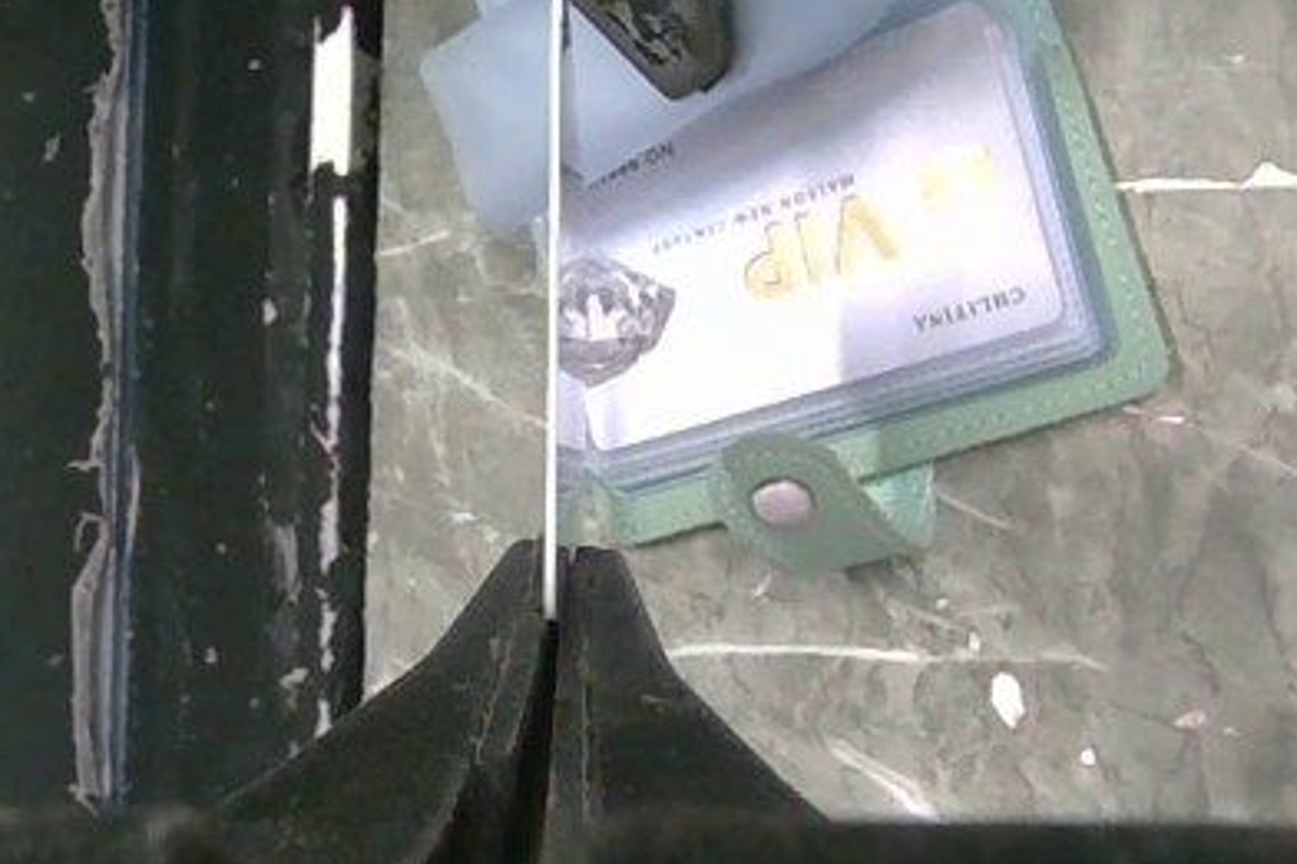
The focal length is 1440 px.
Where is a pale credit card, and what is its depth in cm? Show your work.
Location: (812, 249)
Edge pixels: (559, 293), (1028, 161)
Apparent size = sqrt((1028 - 559)^2 + (293 - 161)^2) = 487 px
Actual size: about 8.6 cm
Depth = focal length * actual size / apparent size = 1440 * 8.6 / 487 = 25.4 cm
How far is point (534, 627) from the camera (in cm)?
11.7
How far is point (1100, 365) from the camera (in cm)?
23.0
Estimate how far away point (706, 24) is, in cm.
20.7
